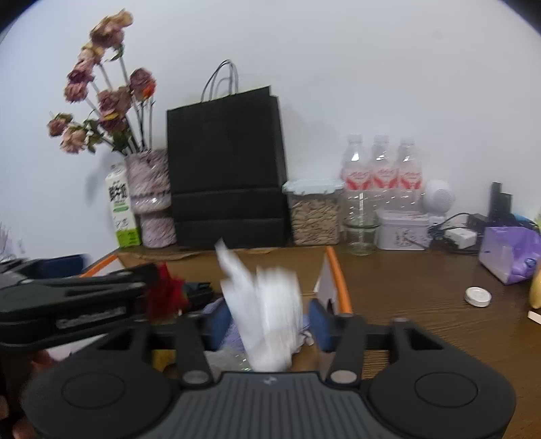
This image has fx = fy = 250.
what depth is the point at [129, 127] at
Answer in inches. Digits only.
=> 18.2
what depth is the point at [413, 302] at
Answer in inches. Digits only.
=> 11.6
what depth is the point at [378, 300] at
Answer in inches. Digits only.
=> 12.3
what depth is the point at [164, 63] at
Answer in inches. Digits only.
=> 20.8
what depth is the point at [62, 183] at
Answer in inches. Digits only.
=> 29.4
what depth is the point at [237, 380] at
Answer in inches. Digits only.
=> 2.1
I want to know how far the point at [294, 213] is from the camera. Answer in inches. Digits only.
=> 19.9
What's the 3D distance the point at [237, 380] to the point at [294, 213] (inches)? Digits only.
=> 18.3
